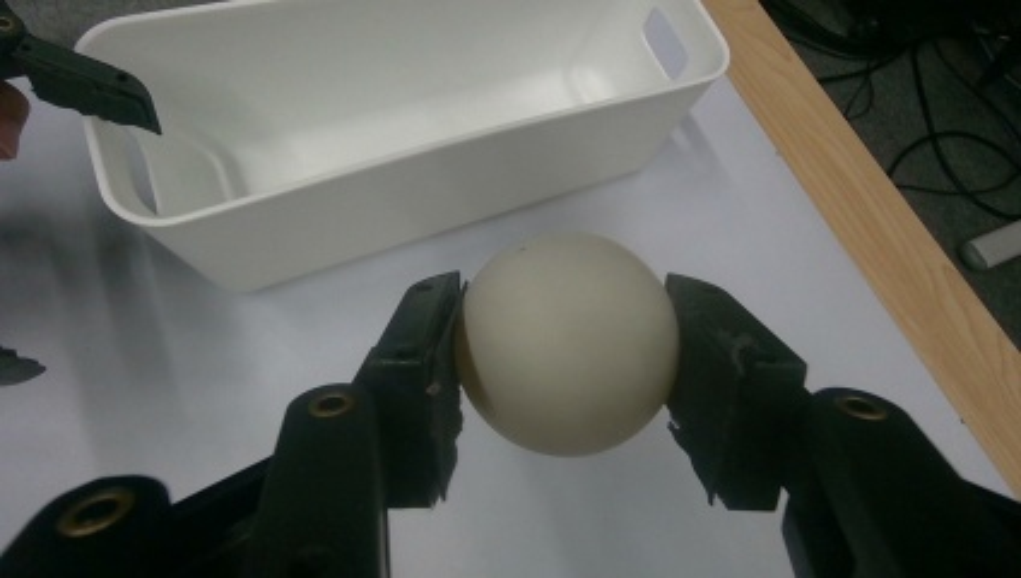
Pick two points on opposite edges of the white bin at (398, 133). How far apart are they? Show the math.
Real size ≈ 26.1 cm
Edges: (94, 165), (715, 81)
Size in pixels = sqrt((715 - 94)^2 + (165 - 81)^2) = 627 px
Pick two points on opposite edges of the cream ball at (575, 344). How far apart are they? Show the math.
Real size ≈ 3.6 cm
Edges: (465, 344), (677, 344)
Size in pixels = 677 - 465 = 212 px
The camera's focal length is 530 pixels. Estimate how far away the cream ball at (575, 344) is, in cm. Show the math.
Distance = focal length * real size / size in pixels = 530 * 3.6 / 212 = 9.0 cm
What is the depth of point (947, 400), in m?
0.32
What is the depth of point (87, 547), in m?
0.05
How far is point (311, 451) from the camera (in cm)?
6.2
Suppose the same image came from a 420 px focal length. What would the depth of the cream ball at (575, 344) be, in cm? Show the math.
Distance = focal length * real size / size in pixels = 420 * 3.6 / 212 = 7.1 cm
